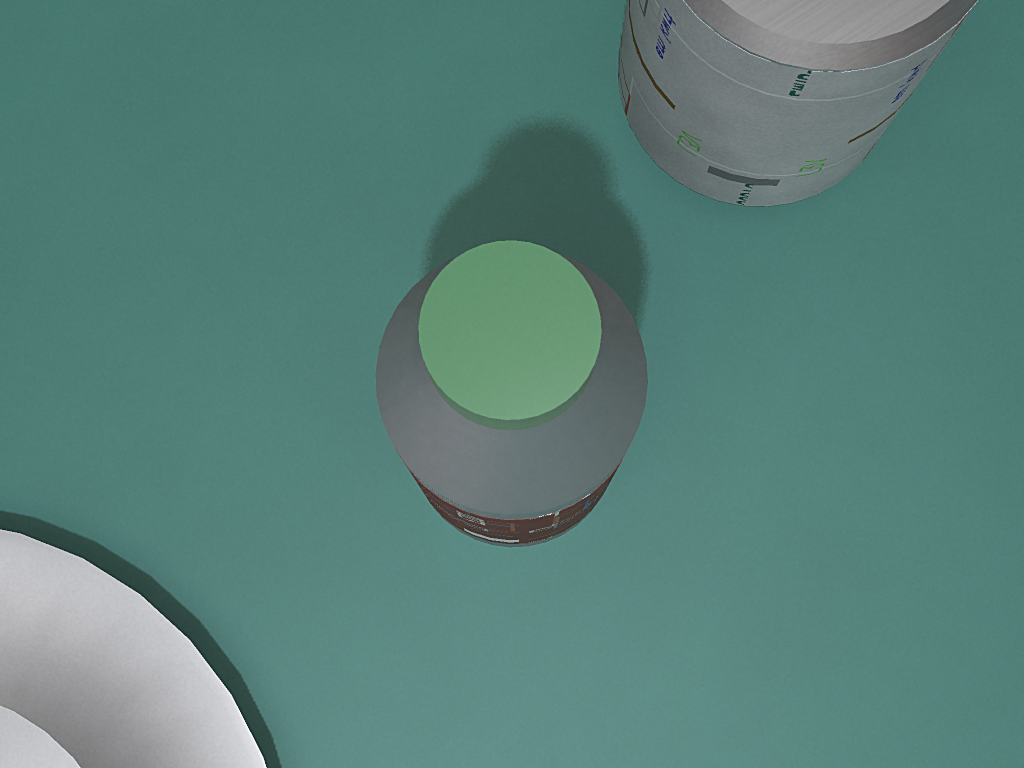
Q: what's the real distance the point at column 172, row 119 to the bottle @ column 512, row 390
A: approximately 8.1 in
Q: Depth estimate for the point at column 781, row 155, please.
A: approximately 14.9 in
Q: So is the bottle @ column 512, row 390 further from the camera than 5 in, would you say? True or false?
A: true
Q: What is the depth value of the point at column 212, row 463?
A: approximately 16.4 in
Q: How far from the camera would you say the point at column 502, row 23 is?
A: approximately 17.1 in
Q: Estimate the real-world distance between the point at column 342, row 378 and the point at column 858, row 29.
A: approximately 6.6 in
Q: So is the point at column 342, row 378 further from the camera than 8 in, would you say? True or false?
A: true
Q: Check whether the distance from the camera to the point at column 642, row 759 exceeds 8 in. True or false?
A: true
